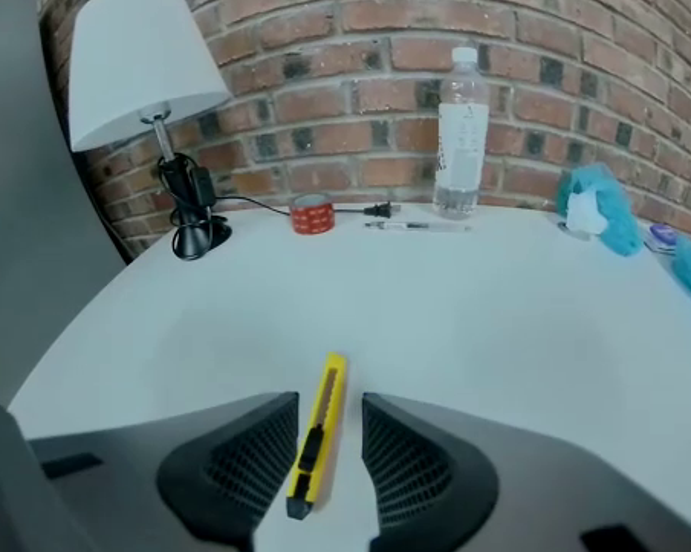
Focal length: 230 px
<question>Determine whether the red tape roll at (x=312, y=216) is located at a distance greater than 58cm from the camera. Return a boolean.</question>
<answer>false</answer>
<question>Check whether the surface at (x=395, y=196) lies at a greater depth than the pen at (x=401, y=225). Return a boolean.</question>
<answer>true</answer>
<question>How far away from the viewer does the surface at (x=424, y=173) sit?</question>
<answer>It's roughly 34.6cm from the lens.</answer>
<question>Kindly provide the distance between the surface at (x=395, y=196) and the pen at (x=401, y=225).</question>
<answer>roughly 9.6cm</answer>
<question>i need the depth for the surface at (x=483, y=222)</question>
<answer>Estimated at 31.4cm.</answer>
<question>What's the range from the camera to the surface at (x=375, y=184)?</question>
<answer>Close to 37.0cm.</answer>
